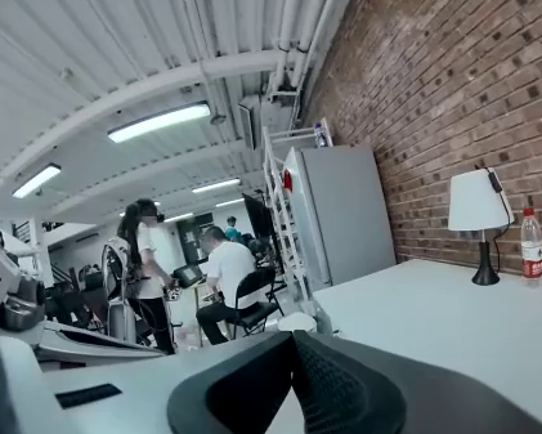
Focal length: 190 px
(1) Need to know the nearer one: the spot at pixel (x=406, y=254) or the spot at pixel (x=340, y=311).
A: the spot at pixel (x=406, y=254) B: the spot at pixel (x=340, y=311)
Solution: B
(2) Need to know the nearer one: the spot at pixel (x=447, y=313) or the spot at pixel (x=173, y=151).
A: the spot at pixel (x=173, y=151) B: the spot at pixel (x=447, y=313)
Solution: B
(3) Need to know the nearer one: the spot at pixel (x=375, y=322) or the spot at pixel (x=367, y=135).
A: the spot at pixel (x=367, y=135) B: the spot at pixel (x=375, y=322)
Solution: B
(4) Camera-to-spot at pixel (x=363, y=141) range?
A: 2.916 m B: 1.960 m C: 1.317 m D: 4.339 m
Solution: C
(5) How much is the distance from the spot at pixel (x=363, y=141) to the spot at pixel (x=340, y=311)?
A: 1.240 m B: 0.630 m C: 2.439 m
Solution: A
